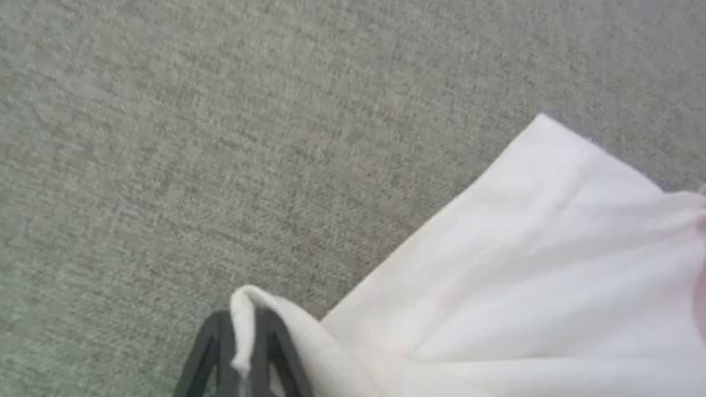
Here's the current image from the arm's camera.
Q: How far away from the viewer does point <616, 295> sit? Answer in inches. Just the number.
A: 5.3
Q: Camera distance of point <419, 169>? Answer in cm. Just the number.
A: 13.1
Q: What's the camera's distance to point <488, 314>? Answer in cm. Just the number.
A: 12.2
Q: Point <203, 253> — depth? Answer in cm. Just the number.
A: 10.4
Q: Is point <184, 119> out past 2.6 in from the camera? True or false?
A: True.
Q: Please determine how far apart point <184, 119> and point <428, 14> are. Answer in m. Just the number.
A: 0.074
